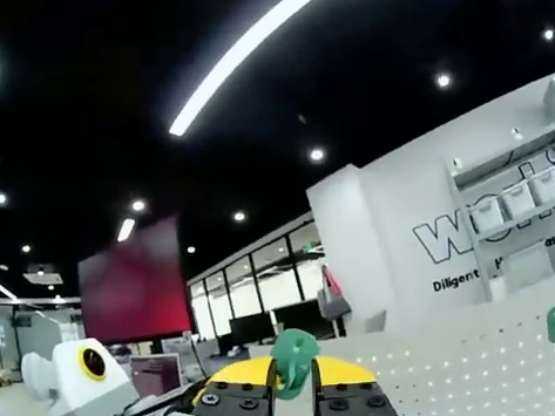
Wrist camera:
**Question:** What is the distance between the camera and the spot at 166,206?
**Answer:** 3.60 meters

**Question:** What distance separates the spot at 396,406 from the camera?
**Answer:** 0.24 meters

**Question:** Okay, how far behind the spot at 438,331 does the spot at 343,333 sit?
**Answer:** 2.27 meters

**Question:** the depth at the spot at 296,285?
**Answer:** 4.07 meters

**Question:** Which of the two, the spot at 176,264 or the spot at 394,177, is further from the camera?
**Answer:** the spot at 394,177

